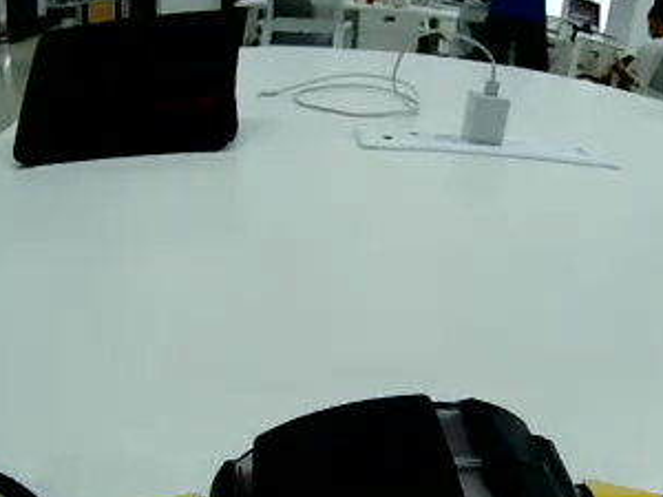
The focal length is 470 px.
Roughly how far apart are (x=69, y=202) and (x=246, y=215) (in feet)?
0.496

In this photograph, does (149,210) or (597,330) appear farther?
(149,210)

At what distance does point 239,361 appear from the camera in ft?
0.677

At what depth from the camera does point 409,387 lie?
0.195m

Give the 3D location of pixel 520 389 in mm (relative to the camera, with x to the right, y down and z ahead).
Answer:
(84, 64, 193)

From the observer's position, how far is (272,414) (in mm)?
182

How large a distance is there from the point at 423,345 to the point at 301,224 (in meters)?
0.127

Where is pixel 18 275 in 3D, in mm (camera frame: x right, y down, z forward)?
(-202, 14, 252)

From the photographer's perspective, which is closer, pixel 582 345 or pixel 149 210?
pixel 582 345

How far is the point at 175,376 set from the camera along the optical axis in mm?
196

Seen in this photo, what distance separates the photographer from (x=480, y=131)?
18.25 inches

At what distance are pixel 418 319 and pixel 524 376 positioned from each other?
0.061m

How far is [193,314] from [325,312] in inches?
2.68

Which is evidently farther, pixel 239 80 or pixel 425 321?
pixel 239 80

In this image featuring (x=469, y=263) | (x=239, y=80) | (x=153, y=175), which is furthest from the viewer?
(x=239, y=80)

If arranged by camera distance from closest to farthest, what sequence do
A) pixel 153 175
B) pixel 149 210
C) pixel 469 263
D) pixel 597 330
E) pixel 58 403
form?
pixel 58 403, pixel 597 330, pixel 469 263, pixel 149 210, pixel 153 175

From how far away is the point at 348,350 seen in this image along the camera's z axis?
0.214 metres

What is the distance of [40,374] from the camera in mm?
190

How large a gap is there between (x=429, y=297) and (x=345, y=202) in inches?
4.54

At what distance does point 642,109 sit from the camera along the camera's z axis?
80.3 centimetres

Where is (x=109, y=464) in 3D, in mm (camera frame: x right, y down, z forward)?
(-90, 81, 155)

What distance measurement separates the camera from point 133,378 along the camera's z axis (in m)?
0.193
